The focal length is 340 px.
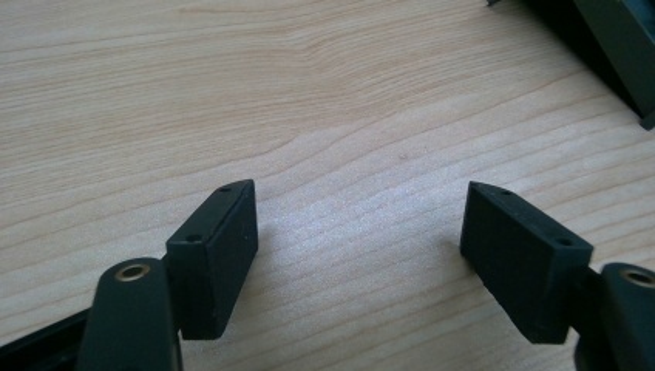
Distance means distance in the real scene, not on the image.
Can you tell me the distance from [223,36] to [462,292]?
14.9 centimetres

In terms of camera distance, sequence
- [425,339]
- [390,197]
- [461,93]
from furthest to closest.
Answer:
[461,93] > [390,197] > [425,339]

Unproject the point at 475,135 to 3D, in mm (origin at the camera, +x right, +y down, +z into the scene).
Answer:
(58, -20, 131)

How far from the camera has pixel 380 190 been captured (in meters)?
0.119

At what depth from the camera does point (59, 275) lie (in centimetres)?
10.4

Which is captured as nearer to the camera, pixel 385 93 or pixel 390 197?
pixel 390 197

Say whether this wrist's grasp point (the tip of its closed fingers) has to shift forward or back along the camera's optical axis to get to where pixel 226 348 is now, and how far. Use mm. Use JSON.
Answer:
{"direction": "back", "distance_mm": 19}

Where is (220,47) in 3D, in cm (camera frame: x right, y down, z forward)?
(-5.0, -6.4, 15.5)

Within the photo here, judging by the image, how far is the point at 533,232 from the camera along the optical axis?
6.8cm

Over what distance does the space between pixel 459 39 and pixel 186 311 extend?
0.160 metres

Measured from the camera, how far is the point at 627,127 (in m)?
0.132

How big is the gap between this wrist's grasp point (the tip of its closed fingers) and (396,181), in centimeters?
1.9

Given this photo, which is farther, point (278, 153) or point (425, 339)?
point (278, 153)

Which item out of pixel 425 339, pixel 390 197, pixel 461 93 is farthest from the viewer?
pixel 461 93

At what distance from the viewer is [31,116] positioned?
13.5cm

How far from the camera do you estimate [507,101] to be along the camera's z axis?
0.139m

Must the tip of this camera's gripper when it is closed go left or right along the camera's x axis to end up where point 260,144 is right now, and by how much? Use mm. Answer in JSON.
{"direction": "left", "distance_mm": 35}

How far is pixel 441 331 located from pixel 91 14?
0.209 meters

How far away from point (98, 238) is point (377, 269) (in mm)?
92

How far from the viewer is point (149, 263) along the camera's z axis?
0.205ft

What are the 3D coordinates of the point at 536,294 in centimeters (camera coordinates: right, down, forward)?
(4.2, 2.2, 6.7)

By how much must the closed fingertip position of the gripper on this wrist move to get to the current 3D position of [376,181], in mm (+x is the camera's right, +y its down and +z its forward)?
(8, -9, 8)

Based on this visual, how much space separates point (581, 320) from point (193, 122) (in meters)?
0.134

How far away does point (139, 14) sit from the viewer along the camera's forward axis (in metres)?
0.166

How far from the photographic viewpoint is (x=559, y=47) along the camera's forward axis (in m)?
0.155

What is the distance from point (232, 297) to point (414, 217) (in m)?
0.067

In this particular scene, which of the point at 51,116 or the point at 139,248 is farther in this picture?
the point at 51,116
